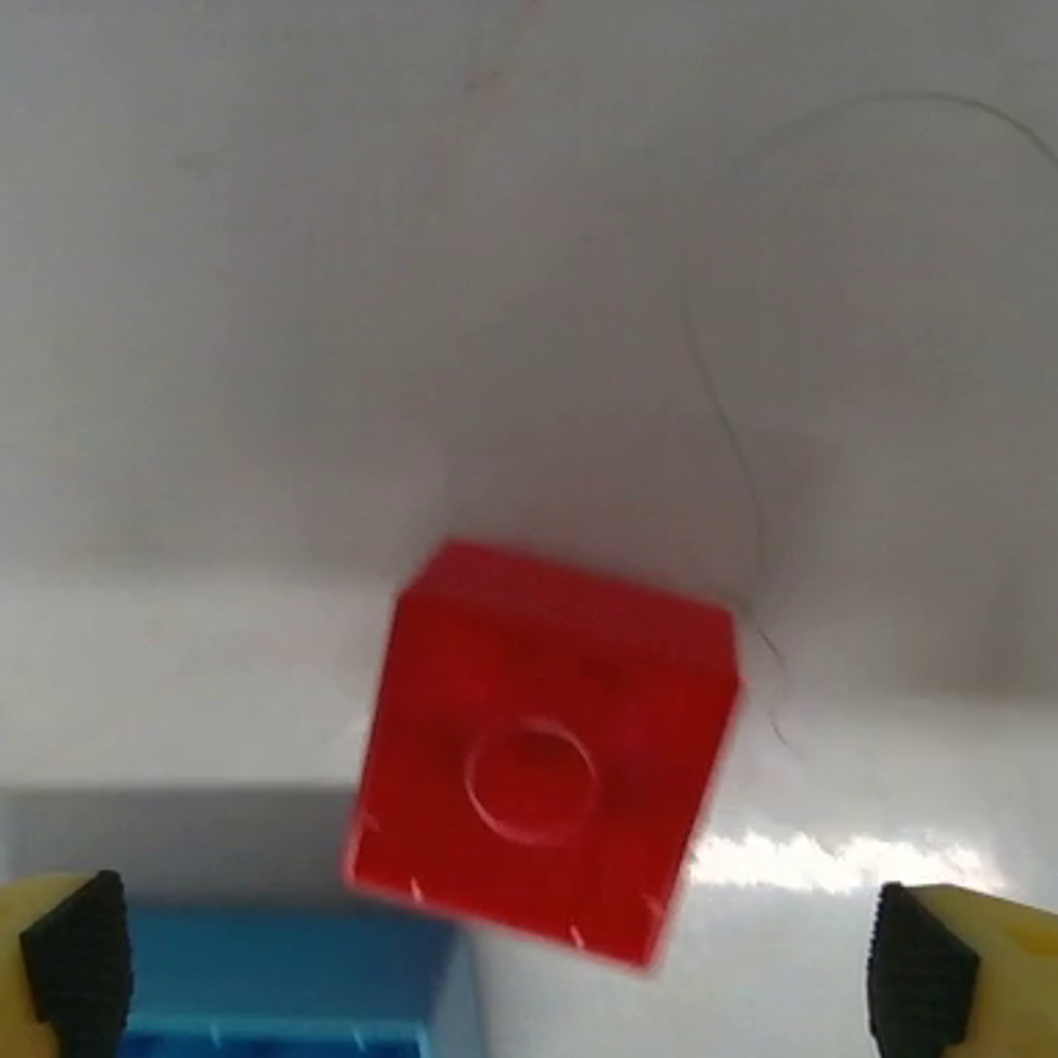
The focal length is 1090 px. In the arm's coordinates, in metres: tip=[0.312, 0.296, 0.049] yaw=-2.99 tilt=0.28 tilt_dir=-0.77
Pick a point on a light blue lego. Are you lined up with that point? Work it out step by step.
Light blue lego: at (305, 1053)
Where the gripper would land: (519, 871)
Gap right in the picture ≈ -0.024 m
Gap up in the picture ≈ -0.028 m
Picture right, in the arm's axes = (cos(yaw), sin(yaw)) = (cos(-2.99), sin(-2.99)) = (-0.989, -0.151)
Picture up, in the arm's axes = (-sin(yaw), cos(yaw)) = (0.151, -0.989)
Move = gap right * picture right + gap up * picture up = -0.024 * (-0.989, -0.151) + (-0.028) * (0.151, -0.989) = (0.020, 0.031) m
Target = tip + move = (0.312, 0.296) + (0.020, 0.031) = (0.332, 0.327) m
Length of the move = sqrt(0.020^2 + 0.031^2) = 0.037 m
Lined up (within 0.02 m)? 0.037 >= 0.02, so no
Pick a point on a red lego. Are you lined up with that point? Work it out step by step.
Red lego: at (556, 703)
Where the gripper would land: (519, 871)
Gap right in the picture ≈ 0.004 m
Gap up in the picture ≈ 0.019 m
Picture right, in the arm's axes = (cos(yaw), sin(yaw)) = (cos(-2.99), sin(-2.99)) = (-0.989, -0.151)
Picture up, in the arm's axes = (-sin(yaw), cos(yaw)) = (0.151, -0.989)
Move = gap right * picture right + gap up * picture up = 0.004 * (-0.989, -0.151) + 0.019 * (0.151, -0.989) = (-0.001, -0.019) m
Target = tip + move = (0.312, 0.296) + (-0.001, -0.019) = (0.311, 0.277) m
Length of the move = sqrt((-0.001)^2 + (-0.019)^2) = 0.019 m
Lined up (within 0.02 m)? 0.019 < 0.02, so yes
